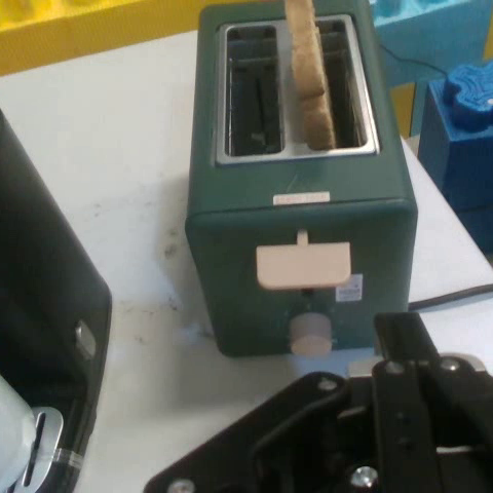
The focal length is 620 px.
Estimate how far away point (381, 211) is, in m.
0.33
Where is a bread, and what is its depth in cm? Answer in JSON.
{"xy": [311, 72], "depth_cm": 33.3}
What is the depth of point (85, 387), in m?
0.42
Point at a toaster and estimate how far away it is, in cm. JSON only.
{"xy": [303, 186], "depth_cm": 33.4}
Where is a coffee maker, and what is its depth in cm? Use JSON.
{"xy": [21, 289], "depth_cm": 34.6}
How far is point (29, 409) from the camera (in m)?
0.40
